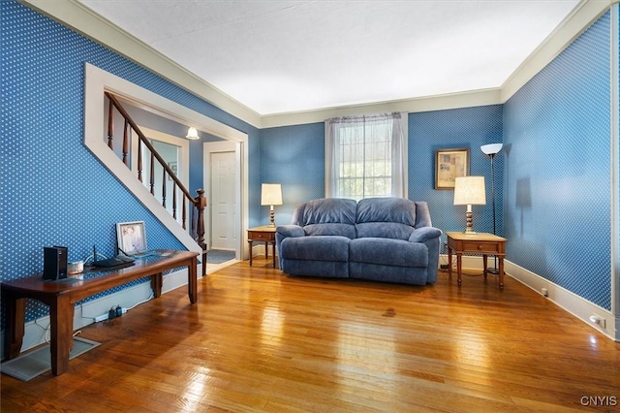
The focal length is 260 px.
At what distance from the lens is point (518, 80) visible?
3195mm

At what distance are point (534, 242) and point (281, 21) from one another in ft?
11.3

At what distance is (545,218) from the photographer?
106 inches

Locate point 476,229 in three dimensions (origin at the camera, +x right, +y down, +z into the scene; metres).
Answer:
(2.44, 0.33, 3.86)

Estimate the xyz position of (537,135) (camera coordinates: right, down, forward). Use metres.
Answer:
(2.44, -0.76, 2.83)

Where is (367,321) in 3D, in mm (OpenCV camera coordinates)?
(474, 944, 2166)

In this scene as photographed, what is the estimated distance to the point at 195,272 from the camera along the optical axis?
2.56 meters

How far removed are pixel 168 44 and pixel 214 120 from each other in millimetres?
1140

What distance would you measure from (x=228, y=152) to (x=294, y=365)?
14.7ft

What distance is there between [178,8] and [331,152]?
2792 millimetres

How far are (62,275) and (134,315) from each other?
2.56 ft

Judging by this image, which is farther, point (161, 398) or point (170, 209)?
point (170, 209)

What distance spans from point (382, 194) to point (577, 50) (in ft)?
8.41

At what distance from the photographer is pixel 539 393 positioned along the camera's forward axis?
1322 mm

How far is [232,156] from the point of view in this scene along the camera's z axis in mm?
5289

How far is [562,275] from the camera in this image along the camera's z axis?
7.95 ft

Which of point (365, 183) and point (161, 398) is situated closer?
point (161, 398)

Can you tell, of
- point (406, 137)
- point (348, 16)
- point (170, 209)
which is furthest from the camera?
point (170, 209)

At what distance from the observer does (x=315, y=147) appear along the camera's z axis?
459 centimetres

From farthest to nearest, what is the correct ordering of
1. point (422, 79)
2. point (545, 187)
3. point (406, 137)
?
point (406, 137) → point (422, 79) → point (545, 187)

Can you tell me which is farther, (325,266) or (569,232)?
(325,266)

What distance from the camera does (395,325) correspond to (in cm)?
209

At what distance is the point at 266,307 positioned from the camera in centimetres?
245
